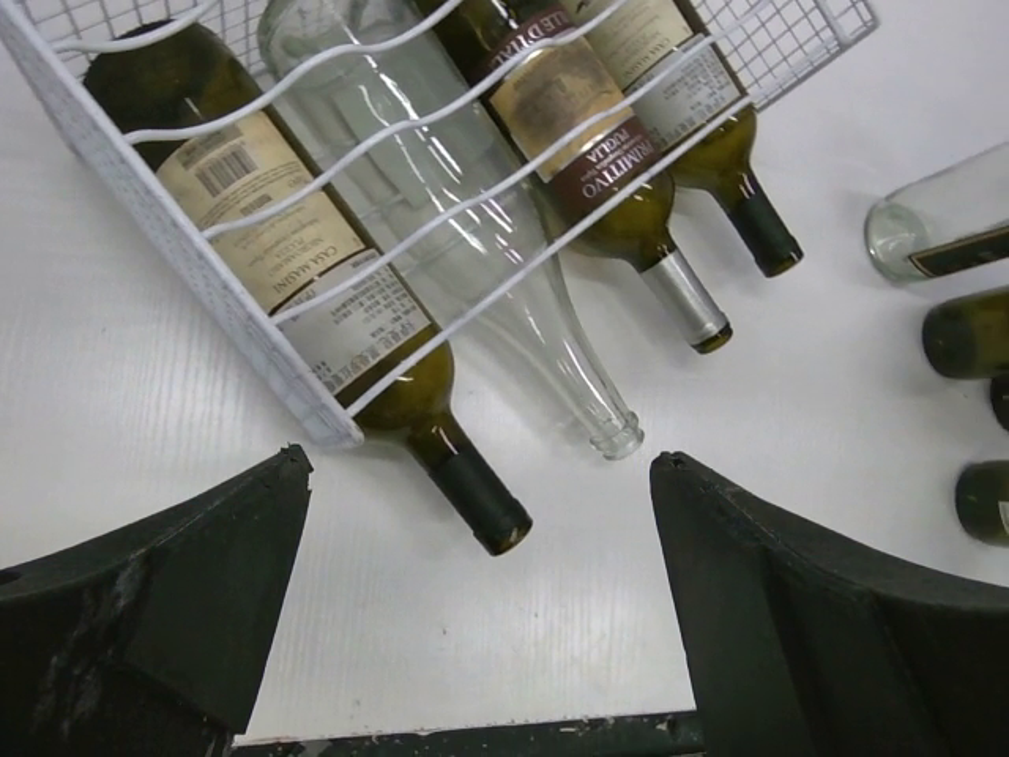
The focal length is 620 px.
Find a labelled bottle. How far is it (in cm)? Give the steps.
Location: (965, 331)
Edges: (965, 297), (965, 379)
Apparent size = 379 − 297 = 82 px
Physical size ≈ 6.9 cm
Depth = focal length × physical size ÷ apparent size = 620 × 6.9 ÷ 82 = 52.2 cm
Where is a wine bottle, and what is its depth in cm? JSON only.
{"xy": [562, 85], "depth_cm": 33.8}
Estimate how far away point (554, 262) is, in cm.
35.0
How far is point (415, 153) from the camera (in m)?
0.31
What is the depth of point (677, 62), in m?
0.37
